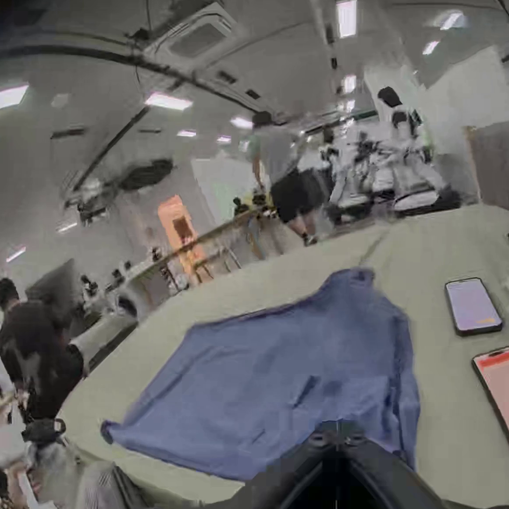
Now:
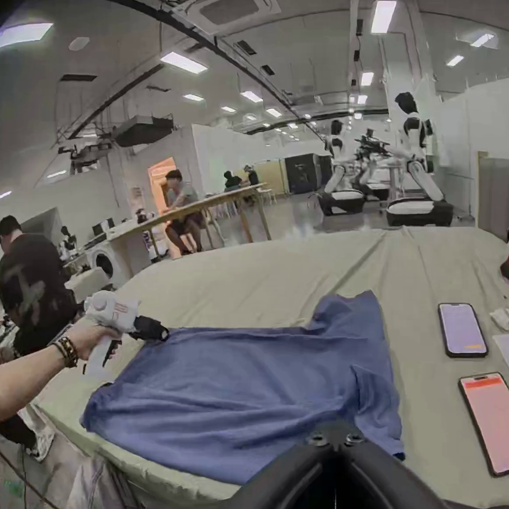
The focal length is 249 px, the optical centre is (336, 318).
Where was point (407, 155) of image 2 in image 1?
[402, 149]
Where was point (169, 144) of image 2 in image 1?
[172, 183]
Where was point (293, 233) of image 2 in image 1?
[304, 246]
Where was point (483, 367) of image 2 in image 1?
[499, 341]
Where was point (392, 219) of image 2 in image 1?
[399, 215]
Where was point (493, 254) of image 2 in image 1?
[500, 224]
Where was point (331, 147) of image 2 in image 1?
[328, 156]
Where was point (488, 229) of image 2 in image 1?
[492, 202]
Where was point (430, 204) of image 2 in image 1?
[434, 193]
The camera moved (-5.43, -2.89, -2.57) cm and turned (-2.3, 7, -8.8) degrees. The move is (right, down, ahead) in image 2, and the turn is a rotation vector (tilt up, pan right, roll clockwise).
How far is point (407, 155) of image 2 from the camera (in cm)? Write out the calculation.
Same point in image 1: (402, 149)
Lens distortion: too large to triangulate
Depth by eye ≈ 195.8 cm
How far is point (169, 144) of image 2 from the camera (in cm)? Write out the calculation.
Same point in image 1: (172, 183)
Lens distortion: too large to triangulate
Depth by eye ≈ 494.5 cm
